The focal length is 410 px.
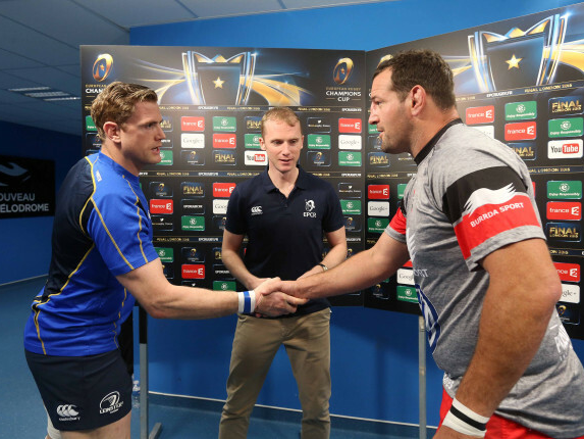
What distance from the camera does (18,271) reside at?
288 inches

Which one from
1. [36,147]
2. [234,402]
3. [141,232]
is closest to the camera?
[141,232]

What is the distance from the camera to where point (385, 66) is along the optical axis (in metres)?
1.11

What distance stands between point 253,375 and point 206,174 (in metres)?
1.15

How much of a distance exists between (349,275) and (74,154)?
9014mm

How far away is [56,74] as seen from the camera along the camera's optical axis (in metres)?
4.59

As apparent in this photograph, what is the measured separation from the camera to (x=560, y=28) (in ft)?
5.72

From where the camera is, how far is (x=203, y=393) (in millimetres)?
3002

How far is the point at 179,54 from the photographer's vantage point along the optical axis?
2.37 metres

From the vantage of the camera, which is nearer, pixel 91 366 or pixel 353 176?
pixel 91 366

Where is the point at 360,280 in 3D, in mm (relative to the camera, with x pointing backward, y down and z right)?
(-1481, 216, 244)

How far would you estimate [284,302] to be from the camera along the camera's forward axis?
5.81 feet

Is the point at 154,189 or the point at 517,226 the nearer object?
the point at 517,226

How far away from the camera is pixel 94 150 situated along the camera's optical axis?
93.7 inches

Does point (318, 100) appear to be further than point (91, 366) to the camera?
Yes

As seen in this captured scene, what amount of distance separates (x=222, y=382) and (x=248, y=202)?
1562mm

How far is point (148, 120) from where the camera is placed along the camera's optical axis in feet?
4.91

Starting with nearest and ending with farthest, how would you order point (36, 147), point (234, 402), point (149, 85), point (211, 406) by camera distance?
1. point (234, 402)
2. point (149, 85)
3. point (211, 406)
4. point (36, 147)

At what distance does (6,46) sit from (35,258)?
16.7ft

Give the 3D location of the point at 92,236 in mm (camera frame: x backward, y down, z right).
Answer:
(-1270, 51, -613)

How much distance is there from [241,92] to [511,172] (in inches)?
73.8

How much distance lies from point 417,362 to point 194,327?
5.08ft

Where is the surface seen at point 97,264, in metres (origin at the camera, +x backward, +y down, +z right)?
(-1.32, 0.15, -0.62)
